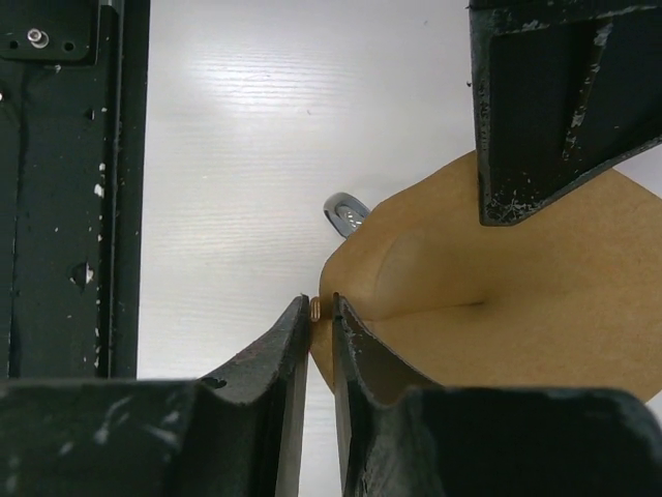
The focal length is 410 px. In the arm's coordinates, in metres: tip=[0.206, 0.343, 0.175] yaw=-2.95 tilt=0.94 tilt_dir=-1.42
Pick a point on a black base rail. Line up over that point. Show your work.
Black base rail: pixel (62, 186)
Going straight down, the gripper lands at: (320, 306)
Gap right in the picture ≈ -0.189 m
Gap up in the picture ≈ 0.078 m
Picture right, in the arm's axes = (cos(yaw), sin(yaw)) = (cos(-2.95), sin(-2.95)) = (-0.982, -0.190)
Picture up, in the arm's axes = (-sin(yaw), cos(yaw)) = (0.190, -0.982)
Move = gap right × picture right + gap up × picture up = -0.189 × (-0.982, -0.190) + 0.078 × (0.190, -0.982) = (0.200, -0.041) m
Goal = tip + move = (0.206, 0.343) + (0.200, -0.041) = (0.406, 0.302) m
Distance to move = √(0.200² + (-0.041)²) = 0.204 m
Already lined up (within 0.02 m)? 0.204 ≥ 0.02, so no
